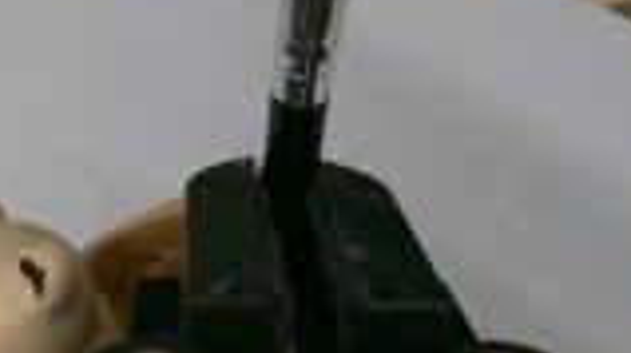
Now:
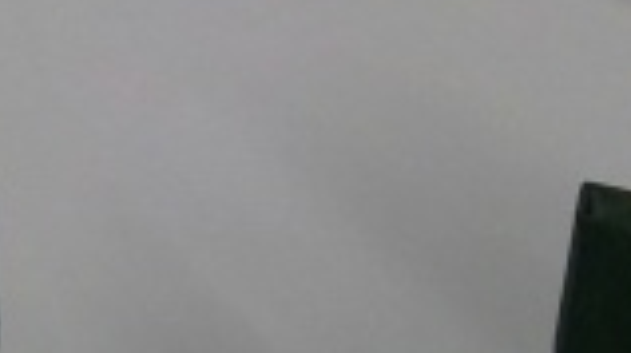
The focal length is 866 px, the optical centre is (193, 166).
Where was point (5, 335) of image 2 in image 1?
out of view
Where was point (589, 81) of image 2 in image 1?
out of view
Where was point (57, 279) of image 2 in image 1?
out of view
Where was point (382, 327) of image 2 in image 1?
out of view
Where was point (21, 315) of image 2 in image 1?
out of view
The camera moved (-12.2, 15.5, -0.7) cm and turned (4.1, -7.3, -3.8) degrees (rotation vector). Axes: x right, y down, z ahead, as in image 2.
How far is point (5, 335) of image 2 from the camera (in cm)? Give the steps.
Same point in image 1: out of view, so can't triangulate
Depth: about 16.6 cm
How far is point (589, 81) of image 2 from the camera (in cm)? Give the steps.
Same point in image 1: out of view, so can't triangulate
Depth: about 17.8 cm
